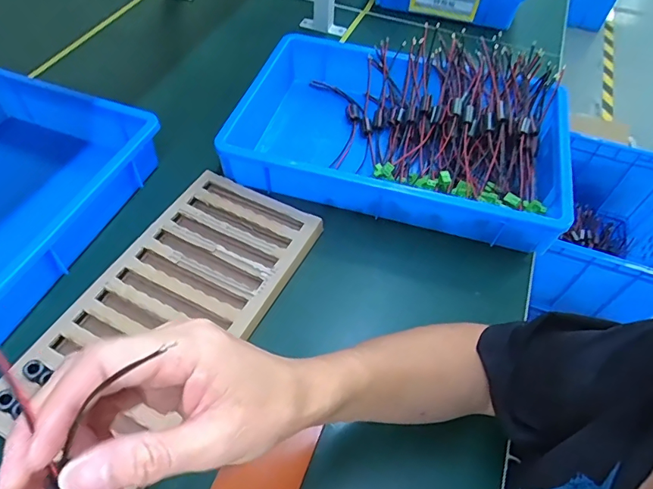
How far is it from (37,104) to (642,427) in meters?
0.761

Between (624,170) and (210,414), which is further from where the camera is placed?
(624,170)

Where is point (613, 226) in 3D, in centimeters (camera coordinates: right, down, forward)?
(77.7, -4.8, 125.1)

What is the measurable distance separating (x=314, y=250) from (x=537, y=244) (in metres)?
0.270

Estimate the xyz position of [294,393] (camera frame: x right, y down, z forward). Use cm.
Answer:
(-1.8, 8.4, 26.1)

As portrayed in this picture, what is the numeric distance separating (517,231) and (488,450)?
0.818ft

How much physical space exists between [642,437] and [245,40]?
852 millimetres

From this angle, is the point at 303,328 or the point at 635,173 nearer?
the point at 303,328

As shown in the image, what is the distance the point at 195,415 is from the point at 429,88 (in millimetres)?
600

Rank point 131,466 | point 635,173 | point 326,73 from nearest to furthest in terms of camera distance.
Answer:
point 131,466
point 326,73
point 635,173

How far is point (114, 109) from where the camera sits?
597mm

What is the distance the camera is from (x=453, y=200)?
534mm

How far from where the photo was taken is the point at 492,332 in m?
0.406

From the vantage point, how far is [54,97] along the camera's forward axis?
2.038 feet

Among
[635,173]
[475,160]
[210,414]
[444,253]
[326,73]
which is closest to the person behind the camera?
[210,414]

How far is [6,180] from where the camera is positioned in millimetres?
630

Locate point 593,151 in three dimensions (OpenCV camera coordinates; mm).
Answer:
(676, -237, 1172)

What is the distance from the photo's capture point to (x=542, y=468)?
1.123 feet

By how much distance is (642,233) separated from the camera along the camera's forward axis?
1142 mm

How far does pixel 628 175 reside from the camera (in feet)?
3.911

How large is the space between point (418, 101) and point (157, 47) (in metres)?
0.469

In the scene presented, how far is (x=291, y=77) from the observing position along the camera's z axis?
2.426 feet
